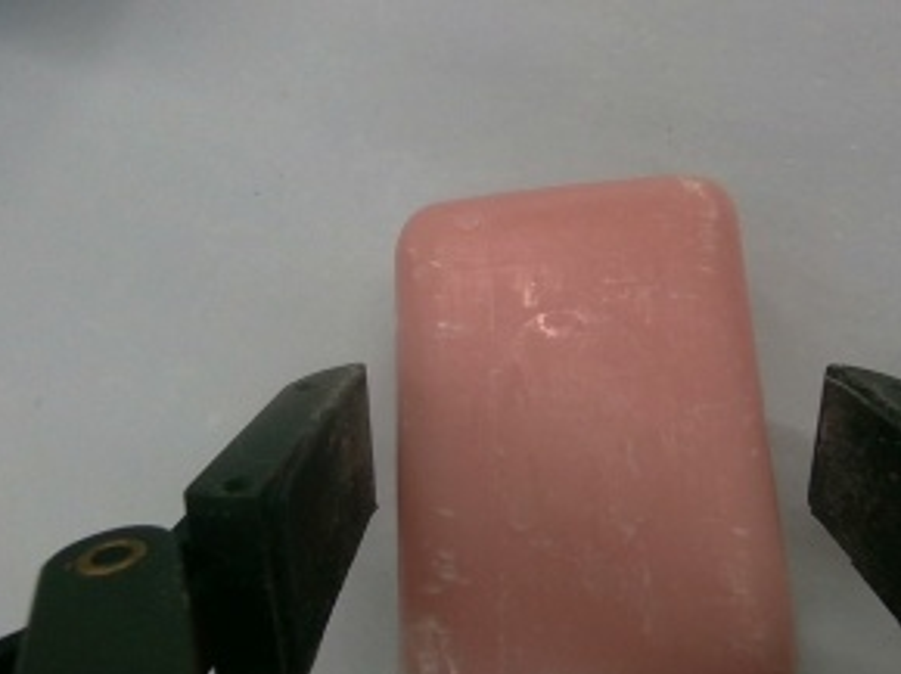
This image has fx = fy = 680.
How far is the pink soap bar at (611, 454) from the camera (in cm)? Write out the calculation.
Actual span ≈ 4.9 cm
Edge pixels: (399, 467), (765, 445)
Span in pixels = √((765 − 399)² + (467 − 445)²) = 367 px
Depth = focal length × actual span ÷ span in pixels = 680 × 4.9 ÷ 367 = 9.1 cm
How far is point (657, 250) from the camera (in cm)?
9.4
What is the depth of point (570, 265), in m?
0.095
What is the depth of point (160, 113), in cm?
14.5
